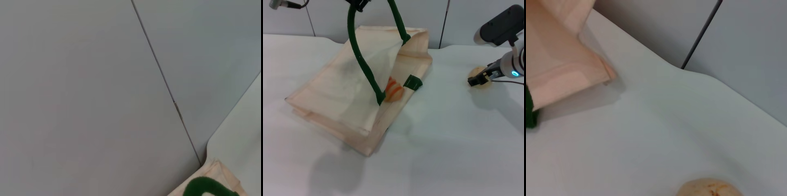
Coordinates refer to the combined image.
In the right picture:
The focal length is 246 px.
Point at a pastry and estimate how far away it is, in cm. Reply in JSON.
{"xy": [709, 188], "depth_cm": 20.5}
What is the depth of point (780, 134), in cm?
27.0
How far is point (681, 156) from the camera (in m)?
0.223
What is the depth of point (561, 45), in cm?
24.1
